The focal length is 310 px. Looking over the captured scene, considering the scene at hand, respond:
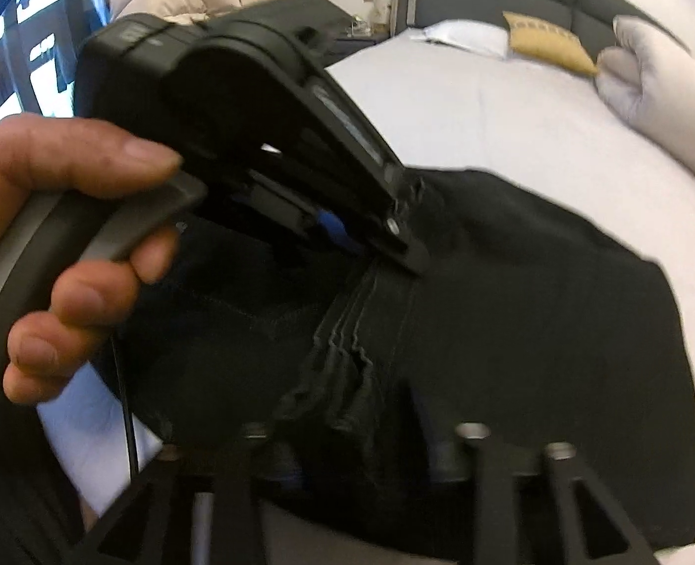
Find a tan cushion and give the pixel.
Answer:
(549, 45)

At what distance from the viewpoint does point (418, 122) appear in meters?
0.33

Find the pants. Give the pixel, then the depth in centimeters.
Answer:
[533, 323], 14.7 centimeters

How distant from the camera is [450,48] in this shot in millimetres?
842

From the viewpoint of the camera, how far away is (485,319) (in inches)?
5.93

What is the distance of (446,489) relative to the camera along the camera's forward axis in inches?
2.34

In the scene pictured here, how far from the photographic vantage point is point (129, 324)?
0.16 metres

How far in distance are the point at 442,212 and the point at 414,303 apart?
0.08 m

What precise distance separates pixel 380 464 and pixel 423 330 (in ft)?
0.23

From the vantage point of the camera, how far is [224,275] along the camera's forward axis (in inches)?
6.99

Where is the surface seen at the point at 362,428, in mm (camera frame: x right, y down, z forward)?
(6, 63, 120)

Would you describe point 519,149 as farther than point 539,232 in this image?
Yes

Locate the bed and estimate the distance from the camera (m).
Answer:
(485, 115), 0.364 m

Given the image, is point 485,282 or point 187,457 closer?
point 187,457

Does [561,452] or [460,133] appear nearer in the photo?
[561,452]

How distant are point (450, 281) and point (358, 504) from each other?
0.412ft

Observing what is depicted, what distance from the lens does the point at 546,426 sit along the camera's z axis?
0.373 feet

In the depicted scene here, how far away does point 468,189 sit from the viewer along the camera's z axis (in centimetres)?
21.0

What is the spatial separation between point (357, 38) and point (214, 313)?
5.442 feet

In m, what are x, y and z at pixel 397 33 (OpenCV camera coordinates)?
(0.251, -1.360, 1.226)
